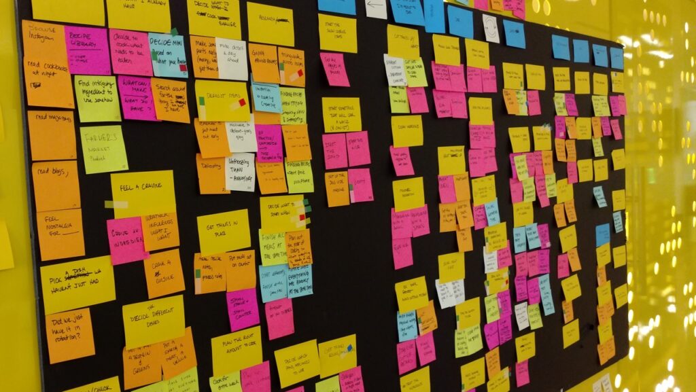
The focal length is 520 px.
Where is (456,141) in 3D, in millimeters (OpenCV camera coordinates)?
(292, -146, 1391)

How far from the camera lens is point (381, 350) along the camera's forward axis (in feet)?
4.11

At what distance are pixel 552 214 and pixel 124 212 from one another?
130 centimetres

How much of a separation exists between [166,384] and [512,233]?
104 cm

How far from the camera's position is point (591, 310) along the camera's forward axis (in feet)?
6.08

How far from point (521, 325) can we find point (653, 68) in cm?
138

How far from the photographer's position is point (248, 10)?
3.35 ft

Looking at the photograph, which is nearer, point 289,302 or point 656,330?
point 289,302

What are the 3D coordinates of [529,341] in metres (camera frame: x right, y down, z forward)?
(0.57, 0.45, 1.62)

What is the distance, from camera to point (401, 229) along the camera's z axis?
127cm

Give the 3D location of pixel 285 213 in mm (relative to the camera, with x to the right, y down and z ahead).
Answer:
(-130, 37, 1083)

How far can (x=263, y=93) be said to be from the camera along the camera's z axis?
104 cm

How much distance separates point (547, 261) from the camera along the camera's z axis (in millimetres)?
1660

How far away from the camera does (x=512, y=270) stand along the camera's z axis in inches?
61.2

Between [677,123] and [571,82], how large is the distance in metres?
1.06

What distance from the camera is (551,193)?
5.43 ft

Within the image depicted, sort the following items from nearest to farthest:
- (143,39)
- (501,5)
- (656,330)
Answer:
(143,39)
(501,5)
(656,330)

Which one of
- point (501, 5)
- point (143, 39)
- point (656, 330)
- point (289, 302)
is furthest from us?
point (656, 330)

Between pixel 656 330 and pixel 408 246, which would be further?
pixel 656 330

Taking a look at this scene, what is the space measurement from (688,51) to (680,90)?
0.84 ft

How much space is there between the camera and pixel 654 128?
7.30 feet

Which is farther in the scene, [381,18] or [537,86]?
[537,86]

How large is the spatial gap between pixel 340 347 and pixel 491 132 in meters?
0.74
